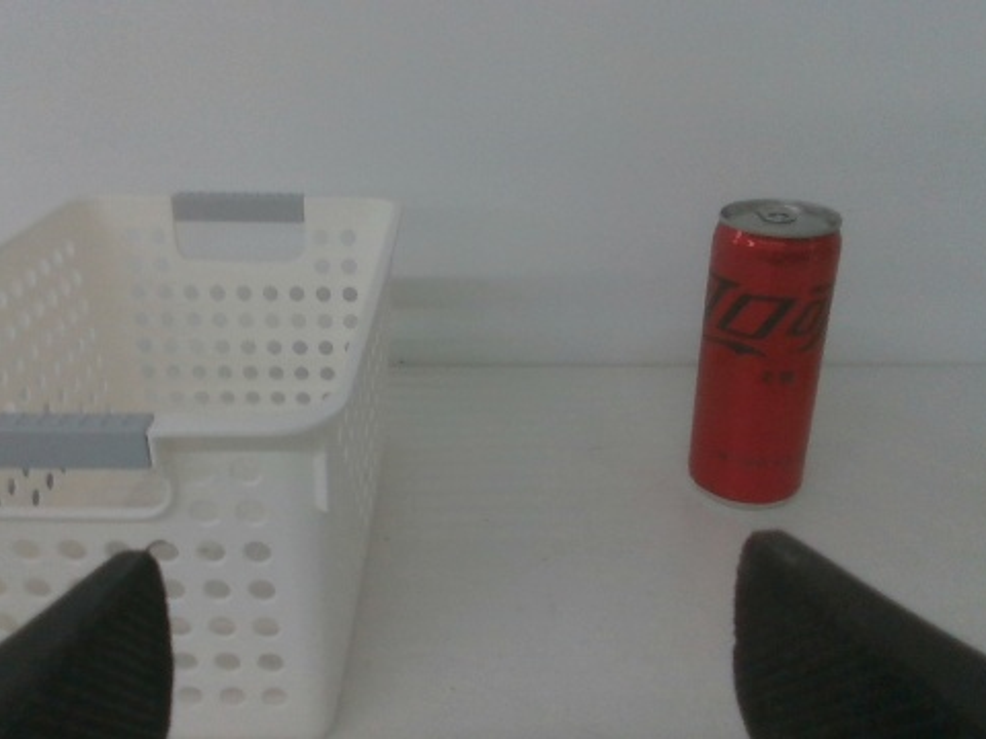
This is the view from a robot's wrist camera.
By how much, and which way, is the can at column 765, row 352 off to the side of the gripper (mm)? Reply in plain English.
The TCP must translate sideways to align with the can at column 765, row 352, by 152 millimetres right.
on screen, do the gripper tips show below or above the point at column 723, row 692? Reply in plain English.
In the image, the gripper tips are above the point at column 723, row 692.
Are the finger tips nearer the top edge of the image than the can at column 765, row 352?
No.
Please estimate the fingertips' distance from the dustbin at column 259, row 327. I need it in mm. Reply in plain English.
Measured from the fingertips, the dustbin at column 259, row 327 is 438 millimetres away.
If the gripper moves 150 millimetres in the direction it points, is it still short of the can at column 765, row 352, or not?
yes
